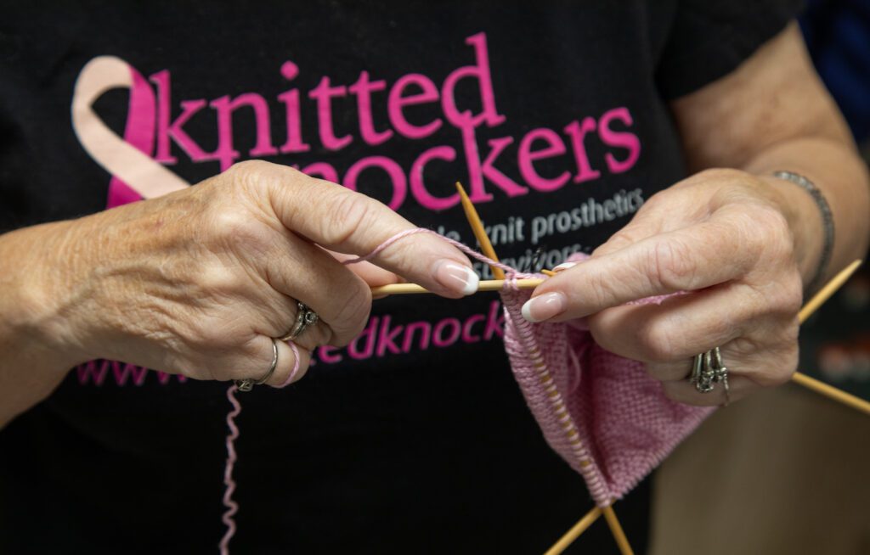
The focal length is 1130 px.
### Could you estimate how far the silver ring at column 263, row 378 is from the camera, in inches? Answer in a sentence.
The depth of the silver ring at column 263, row 378 is 14.8 in.

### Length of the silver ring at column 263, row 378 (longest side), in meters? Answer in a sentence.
The physical length of the silver ring at column 263, row 378 comes to roughly 0.020 m.

